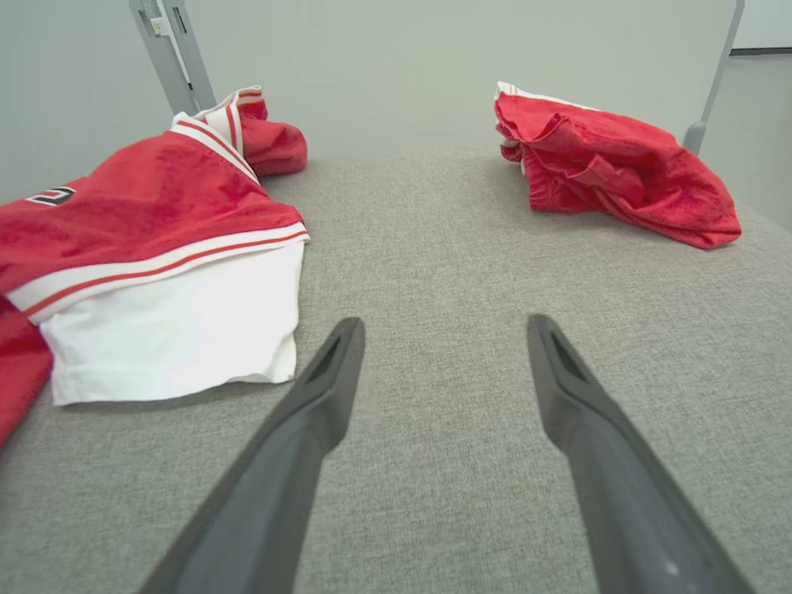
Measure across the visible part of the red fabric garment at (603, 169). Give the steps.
Actual size ~ 18.3 cm
Opposite edges: (503, 142), (732, 205)
Apparent size = sqrt((732 - 503)**2 + (205 - 142)**2) = 238 px
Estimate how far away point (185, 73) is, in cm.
66.0
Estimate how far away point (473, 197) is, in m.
0.335
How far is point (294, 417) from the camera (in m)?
0.076
